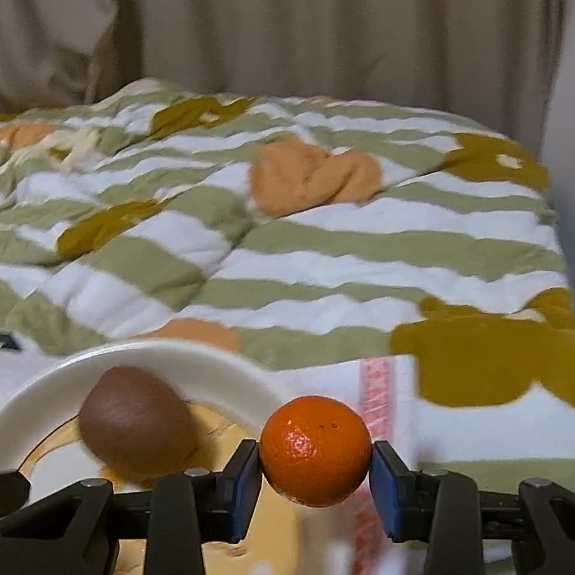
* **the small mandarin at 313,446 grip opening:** 3 cm
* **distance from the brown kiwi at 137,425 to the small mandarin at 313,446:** 11 cm
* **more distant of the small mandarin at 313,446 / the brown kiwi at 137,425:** the brown kiwi
